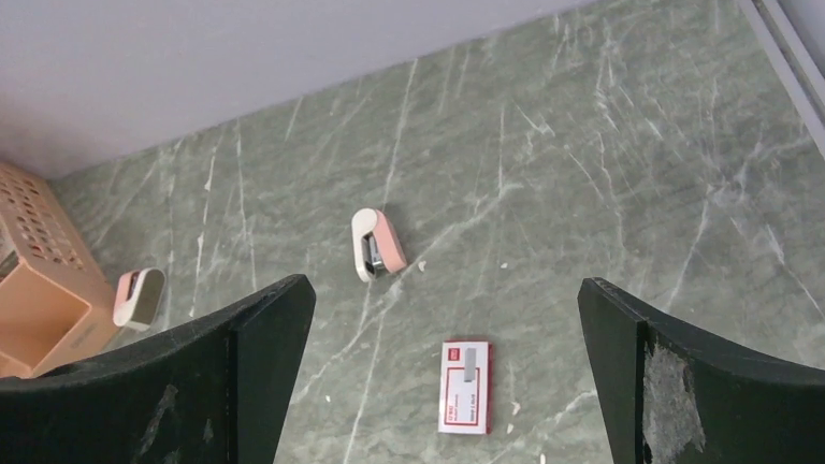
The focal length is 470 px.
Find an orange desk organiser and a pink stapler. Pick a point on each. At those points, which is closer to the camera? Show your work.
Orange desk organiser: pixel (38, 278), depth ≈ 47.5 cm
Pink stapler: pixel (376, 246), depth ≈ 42.6 cm
Comparison: 42.6 < 47.5
Closer: pink stapler
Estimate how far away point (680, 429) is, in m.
0.08
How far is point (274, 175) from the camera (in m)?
0.53
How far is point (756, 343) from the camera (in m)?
0.33
